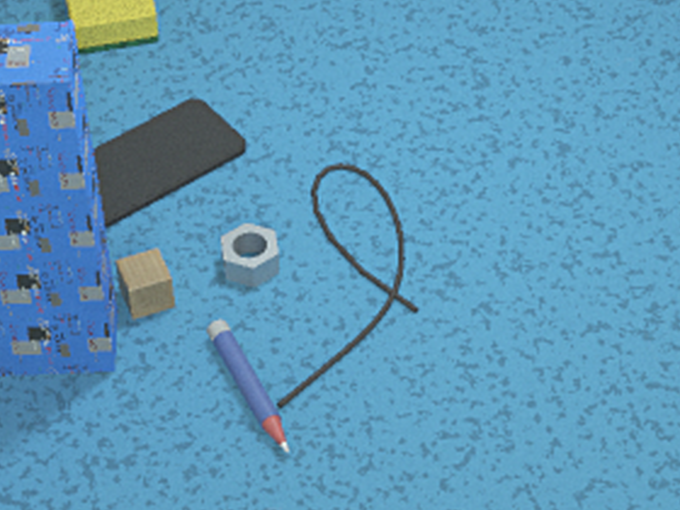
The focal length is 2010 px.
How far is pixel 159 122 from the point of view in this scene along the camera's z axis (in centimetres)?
151.7

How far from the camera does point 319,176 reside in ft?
4.853

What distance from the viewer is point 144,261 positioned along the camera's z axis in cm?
138.8

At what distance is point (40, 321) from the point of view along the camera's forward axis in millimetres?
1320

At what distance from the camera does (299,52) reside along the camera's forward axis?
1.580 metres

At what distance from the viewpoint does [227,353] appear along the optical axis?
4.437 feet
